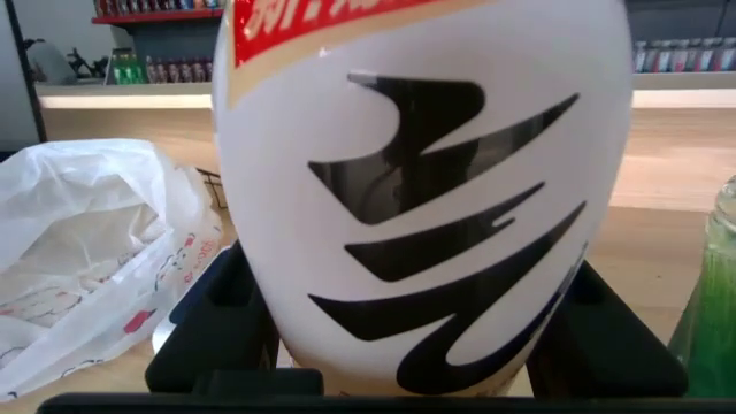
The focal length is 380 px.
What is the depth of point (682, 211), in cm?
48.6
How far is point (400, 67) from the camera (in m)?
0.047
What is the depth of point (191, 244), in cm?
40.5
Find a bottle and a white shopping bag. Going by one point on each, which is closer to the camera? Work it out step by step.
Bottle: pixel (418, 207), depth ≈ 5.4 cm
White shopping bag: pixel (110, 230), depth ≈ 51.9 cm
Compare the depths: 5.4 < 51.9
Closer: bottle
